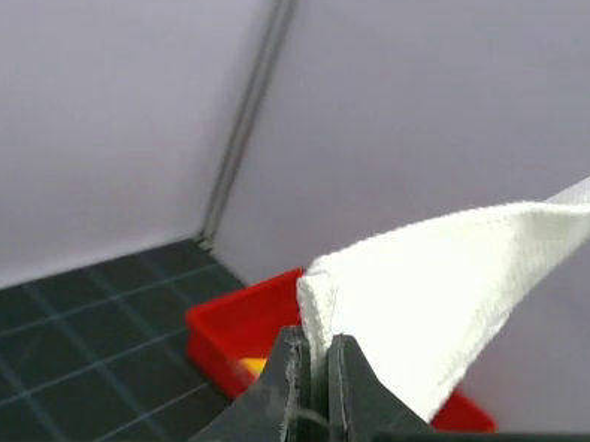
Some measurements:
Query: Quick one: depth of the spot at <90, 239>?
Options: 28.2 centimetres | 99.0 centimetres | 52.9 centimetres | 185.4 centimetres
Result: 99.0 centimetres
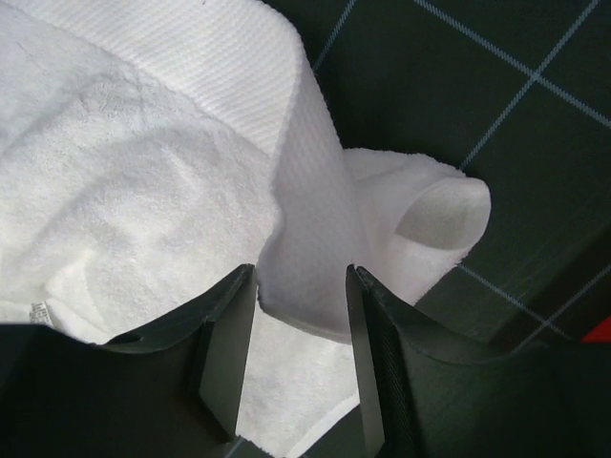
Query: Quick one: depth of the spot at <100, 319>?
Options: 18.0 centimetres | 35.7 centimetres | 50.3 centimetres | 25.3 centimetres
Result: 25.3 centimetres
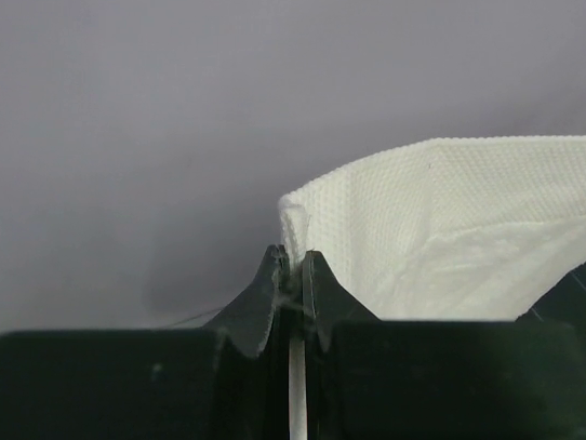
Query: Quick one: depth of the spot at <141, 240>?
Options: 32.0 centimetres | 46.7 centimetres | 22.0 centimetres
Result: 32.0 centimetres
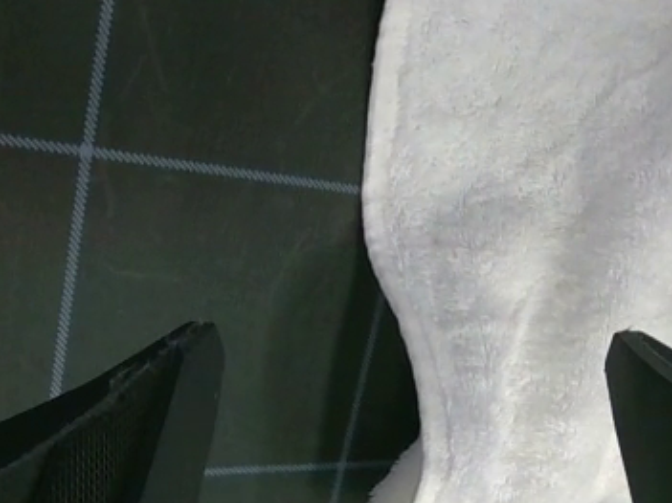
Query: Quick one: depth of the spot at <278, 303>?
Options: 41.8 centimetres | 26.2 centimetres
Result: 26.2 centimetres
